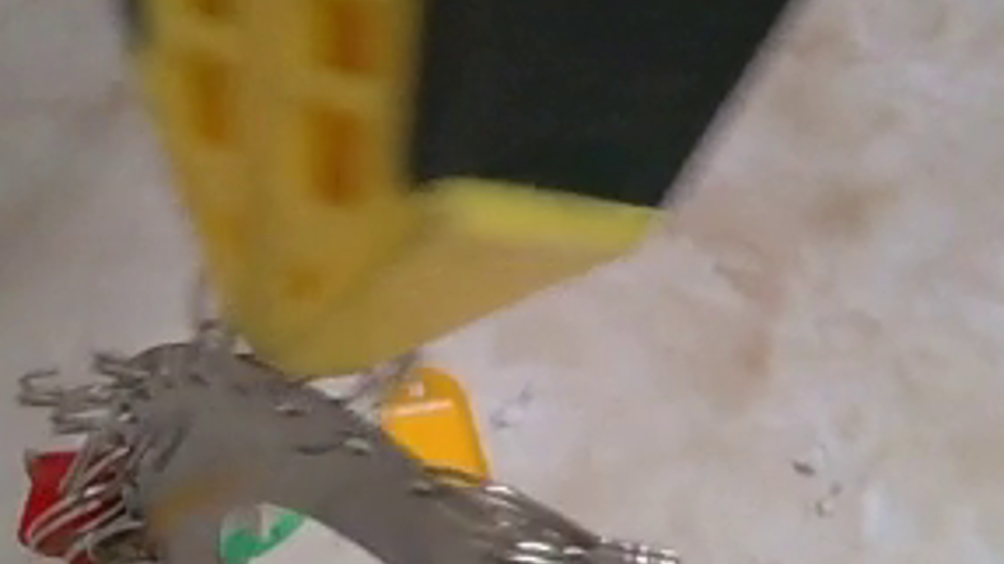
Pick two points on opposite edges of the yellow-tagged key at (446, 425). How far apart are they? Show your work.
Actual size ≈ 2.5 cm
Endpoints: (397, 392), (481, 449)
Apparent size = √((481 − 397)² + (449 − 392)²) = 102 px
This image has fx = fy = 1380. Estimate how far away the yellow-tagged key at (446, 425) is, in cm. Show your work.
Distance from the camera = focal length × actual size / apparent size = 1380 × 2.5 / 102 = 33.8 cm
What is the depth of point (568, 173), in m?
0.126
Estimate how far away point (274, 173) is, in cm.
13.3
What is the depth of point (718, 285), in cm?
36.7
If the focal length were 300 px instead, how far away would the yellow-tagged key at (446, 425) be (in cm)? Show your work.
Distance from the camera = focal length × actual size / apparent size = 300 × 2.5 / 102 = 7.4 cm
